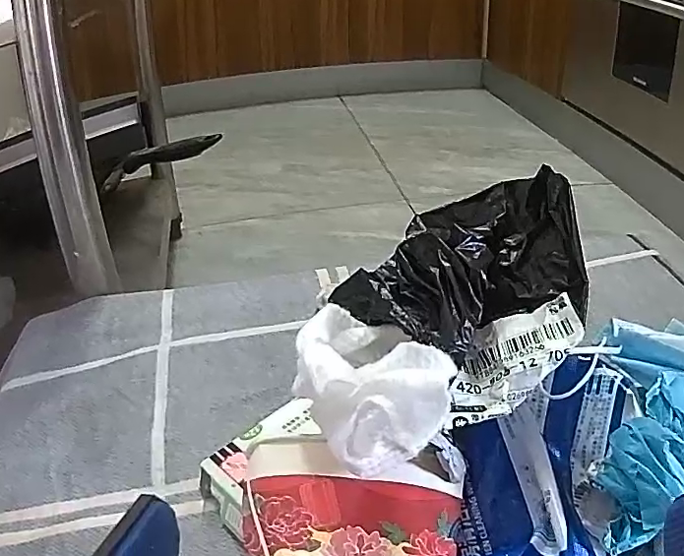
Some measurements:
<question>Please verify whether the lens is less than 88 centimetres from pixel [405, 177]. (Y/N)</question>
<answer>N</answer>
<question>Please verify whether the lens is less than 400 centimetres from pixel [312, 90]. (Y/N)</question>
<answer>Y</answer>
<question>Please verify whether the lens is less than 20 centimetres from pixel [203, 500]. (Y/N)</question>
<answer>N</answer>
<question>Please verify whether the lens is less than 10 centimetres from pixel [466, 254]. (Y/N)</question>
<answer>N</answer>
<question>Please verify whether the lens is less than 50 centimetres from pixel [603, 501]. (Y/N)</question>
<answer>Y</answer>
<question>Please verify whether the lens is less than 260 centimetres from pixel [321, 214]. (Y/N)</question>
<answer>Y</answer>
